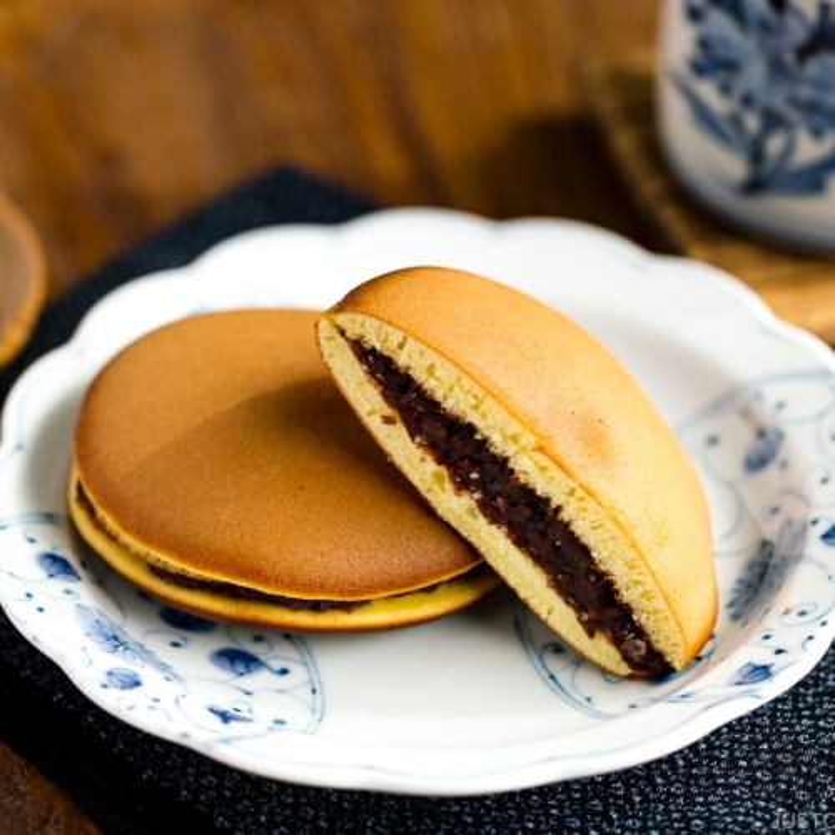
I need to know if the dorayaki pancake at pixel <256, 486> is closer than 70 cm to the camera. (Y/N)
Y
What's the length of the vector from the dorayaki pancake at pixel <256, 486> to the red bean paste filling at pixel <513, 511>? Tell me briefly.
Straight line: 5.0 cm.
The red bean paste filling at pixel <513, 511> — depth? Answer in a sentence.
The red bean paste filling at pixel <513, 511> sits about 34.7 cm away.
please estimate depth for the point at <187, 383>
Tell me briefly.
37.3 cm, roughly.
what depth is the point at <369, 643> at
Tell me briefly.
About 36.2 cm from the camera.
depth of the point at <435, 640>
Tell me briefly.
Depth: 36.3 cm.
